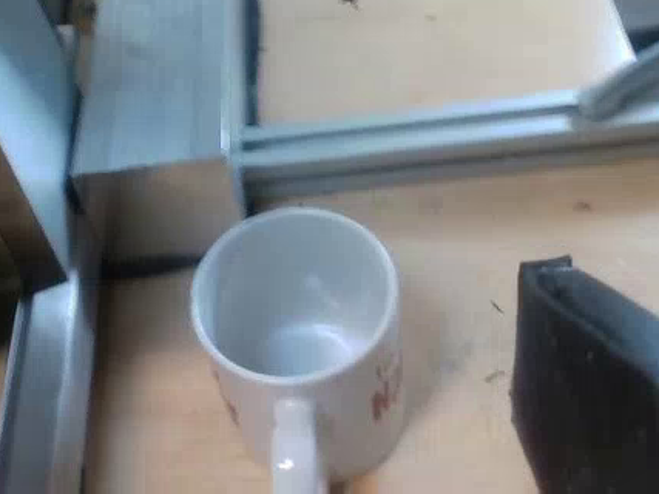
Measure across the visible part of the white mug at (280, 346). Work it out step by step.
Actual size ≈ 7.6 cm
Endpoints: (204, 350), (400, 340)
Size in the image = √((400 - 204)² + (350 - 340)²) = 196 px
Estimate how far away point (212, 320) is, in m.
0.382
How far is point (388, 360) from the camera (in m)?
0.364
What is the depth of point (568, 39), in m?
0.563
